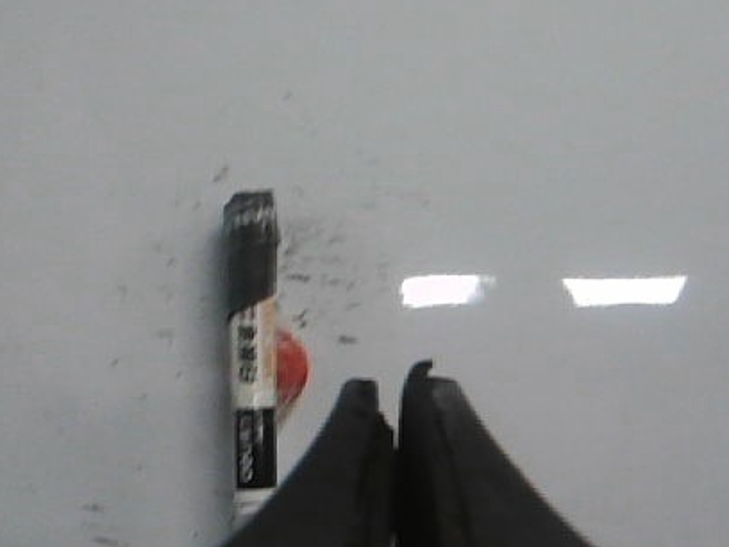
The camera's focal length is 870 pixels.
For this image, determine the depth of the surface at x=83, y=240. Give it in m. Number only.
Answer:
0.338
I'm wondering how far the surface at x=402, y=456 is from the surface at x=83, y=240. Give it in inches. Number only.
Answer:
9.9
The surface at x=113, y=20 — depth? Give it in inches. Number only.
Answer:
13.6
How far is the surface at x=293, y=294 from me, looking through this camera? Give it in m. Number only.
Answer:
0.339
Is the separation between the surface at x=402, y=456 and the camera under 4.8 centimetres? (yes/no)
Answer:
no
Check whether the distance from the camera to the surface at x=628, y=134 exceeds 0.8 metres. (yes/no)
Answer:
no
